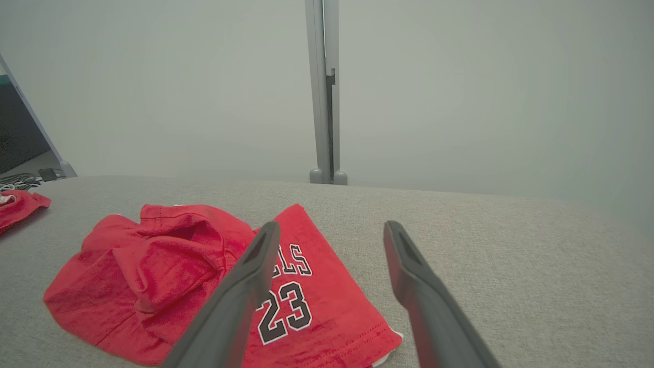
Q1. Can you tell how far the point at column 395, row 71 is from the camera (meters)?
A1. 0.593

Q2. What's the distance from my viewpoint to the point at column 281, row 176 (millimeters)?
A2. 803

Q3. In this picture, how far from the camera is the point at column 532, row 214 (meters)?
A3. 0.343

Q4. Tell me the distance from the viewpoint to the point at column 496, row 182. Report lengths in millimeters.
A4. 669

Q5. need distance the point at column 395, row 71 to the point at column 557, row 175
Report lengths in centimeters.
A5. 48.1

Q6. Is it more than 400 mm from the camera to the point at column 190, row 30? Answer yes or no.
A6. yes

